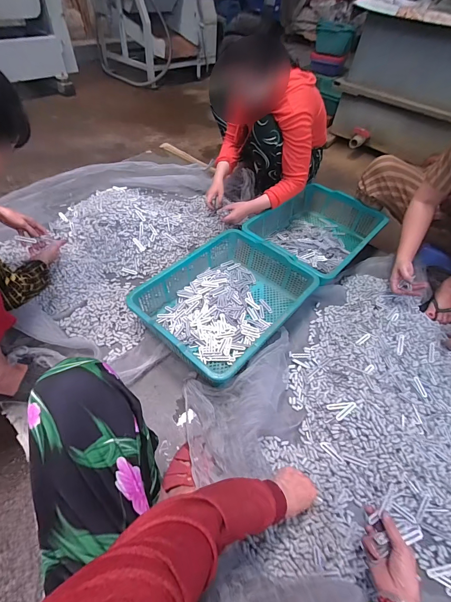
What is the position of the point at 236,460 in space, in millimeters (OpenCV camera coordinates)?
(23, 344, 637)

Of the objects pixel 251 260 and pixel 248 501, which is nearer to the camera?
pixel 248 501

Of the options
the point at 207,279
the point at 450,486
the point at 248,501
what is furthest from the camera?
the point at 207,279

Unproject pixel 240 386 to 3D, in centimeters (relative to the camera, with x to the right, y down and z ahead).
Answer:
(3.8, 21.3, 74.1)

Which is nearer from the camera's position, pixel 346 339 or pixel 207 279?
pixel 346 339

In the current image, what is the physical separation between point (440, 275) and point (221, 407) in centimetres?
101.1

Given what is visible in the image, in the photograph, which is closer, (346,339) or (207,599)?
(207,599)

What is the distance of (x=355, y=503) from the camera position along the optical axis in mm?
665

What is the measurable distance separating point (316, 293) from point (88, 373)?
0.814m

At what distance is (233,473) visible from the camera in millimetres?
626

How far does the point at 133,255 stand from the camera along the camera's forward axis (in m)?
1.082

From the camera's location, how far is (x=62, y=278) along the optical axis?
3.284 feet

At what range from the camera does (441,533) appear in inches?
25.96

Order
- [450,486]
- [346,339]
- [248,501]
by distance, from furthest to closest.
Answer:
[346,339], [450,486], [248,501]

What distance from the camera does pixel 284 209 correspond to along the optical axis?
1.261 m

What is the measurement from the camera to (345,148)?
2.156 meters

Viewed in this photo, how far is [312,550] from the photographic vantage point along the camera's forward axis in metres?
0.579

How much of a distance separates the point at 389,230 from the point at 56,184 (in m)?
1.520

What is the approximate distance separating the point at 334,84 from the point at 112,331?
2324mm

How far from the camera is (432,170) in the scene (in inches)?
34.71

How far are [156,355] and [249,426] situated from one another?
33.6 cm

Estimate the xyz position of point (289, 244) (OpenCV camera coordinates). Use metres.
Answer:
(0.247, -0.216, 1.143)

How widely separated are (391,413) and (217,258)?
715 millimetres
